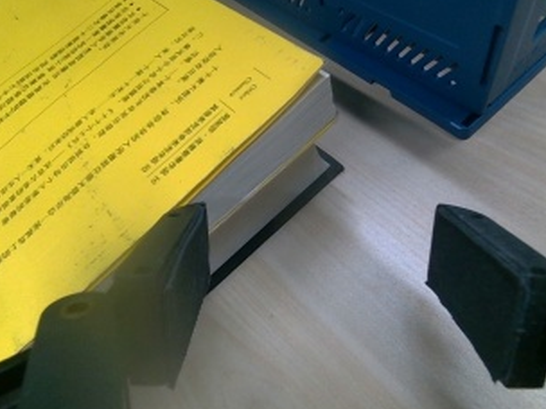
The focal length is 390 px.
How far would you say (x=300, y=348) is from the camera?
0.131 m

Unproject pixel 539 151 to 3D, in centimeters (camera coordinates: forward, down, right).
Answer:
(14.1, -2.0, 9.9)

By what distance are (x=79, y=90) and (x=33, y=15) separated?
2.52 inches

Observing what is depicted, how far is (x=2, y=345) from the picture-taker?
3.31 inches

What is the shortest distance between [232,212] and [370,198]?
0.192 feet

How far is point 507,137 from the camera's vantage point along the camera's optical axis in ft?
0.482

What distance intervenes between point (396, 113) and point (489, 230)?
9.6 centimetres

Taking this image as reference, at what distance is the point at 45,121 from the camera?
0.138 metres

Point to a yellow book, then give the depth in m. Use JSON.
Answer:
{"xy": [69, 126], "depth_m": 0.133}

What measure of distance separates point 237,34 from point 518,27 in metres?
0.088

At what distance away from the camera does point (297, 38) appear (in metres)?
0.205

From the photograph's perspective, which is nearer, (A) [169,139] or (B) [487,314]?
(B) [487,314]

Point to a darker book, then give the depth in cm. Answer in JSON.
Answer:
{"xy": [282, 210], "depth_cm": 15.8}

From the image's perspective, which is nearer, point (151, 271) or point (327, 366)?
point (151, 271)

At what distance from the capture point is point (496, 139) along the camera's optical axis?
0.485 feet

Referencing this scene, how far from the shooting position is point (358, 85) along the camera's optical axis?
0.179m

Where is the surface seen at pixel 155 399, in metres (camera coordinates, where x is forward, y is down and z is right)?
(0.136, 0.068, -0.041)

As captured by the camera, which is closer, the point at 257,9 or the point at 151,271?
the point at 151,271

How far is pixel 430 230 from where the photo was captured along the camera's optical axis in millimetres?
138
